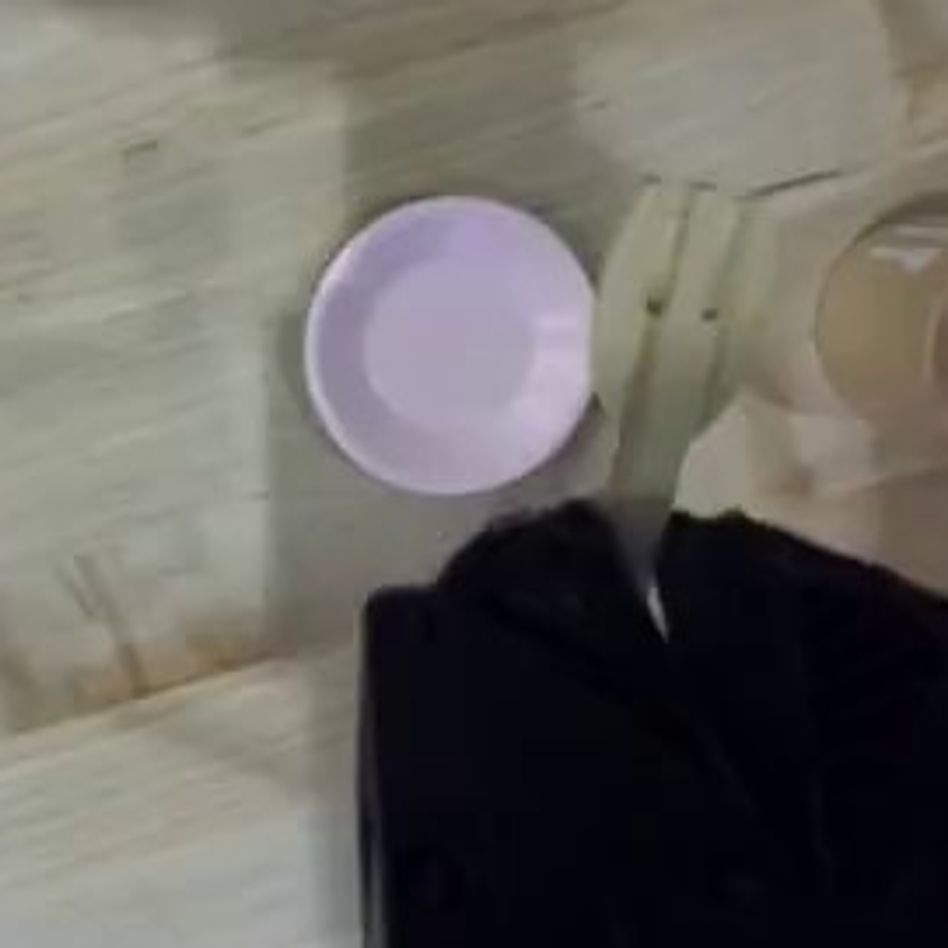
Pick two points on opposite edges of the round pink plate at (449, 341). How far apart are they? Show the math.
True size ~ 7.9 cm
Edges: (447, 197), (447, 494)
Size in pixels = 494 - 197 = 297 px
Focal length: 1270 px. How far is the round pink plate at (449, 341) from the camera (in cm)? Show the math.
Depth = focal length * true size / size in pixels = 1270 * 7.9 / 297 = 33.8 cm
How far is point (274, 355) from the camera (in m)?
0.344
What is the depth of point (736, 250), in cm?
19.2
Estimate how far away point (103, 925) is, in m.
0.374
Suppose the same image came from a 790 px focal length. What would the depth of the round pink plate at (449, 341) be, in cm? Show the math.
Depth = focal length * true size / size in pixels = 790 * 7.9 / 297 = 21.0 cm
